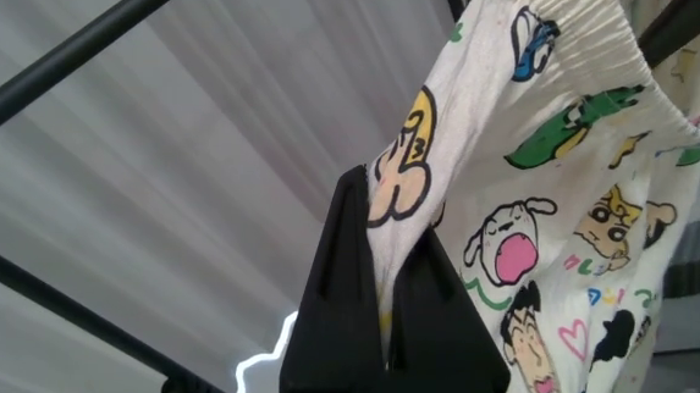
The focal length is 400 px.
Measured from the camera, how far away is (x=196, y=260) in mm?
1242

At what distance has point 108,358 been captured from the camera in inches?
44.44

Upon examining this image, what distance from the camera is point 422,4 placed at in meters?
1.515

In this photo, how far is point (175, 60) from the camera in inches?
40.14

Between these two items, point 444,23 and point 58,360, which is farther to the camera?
point 444,23

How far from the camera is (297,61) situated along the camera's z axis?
4.097 ft

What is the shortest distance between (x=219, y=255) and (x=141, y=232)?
10.61 inches

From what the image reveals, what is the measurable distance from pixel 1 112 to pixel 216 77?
793 mm

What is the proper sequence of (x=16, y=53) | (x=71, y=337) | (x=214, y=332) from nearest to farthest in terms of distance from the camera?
(x=16, y=53) → (x=71, y=337) → (x=214, y=332)

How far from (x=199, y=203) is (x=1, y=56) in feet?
1.893

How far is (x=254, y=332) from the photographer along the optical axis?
1491 millimetres

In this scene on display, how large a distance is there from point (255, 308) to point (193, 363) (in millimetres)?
274

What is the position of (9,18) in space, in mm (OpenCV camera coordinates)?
(-702, -367, 776)

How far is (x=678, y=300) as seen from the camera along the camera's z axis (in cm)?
98.2

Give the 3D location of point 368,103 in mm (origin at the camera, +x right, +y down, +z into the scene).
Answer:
(66, -354, 1503)

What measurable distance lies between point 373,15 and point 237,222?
0.859m

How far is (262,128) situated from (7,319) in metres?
0.825

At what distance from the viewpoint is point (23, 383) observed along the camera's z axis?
1.008 metres

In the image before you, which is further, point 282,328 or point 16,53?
point 282,328

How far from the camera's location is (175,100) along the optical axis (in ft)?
3.458

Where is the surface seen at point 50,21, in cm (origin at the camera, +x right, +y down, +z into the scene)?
(-65.4, -38.3, 82.6)

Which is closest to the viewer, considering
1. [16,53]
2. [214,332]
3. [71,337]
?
[16,53]
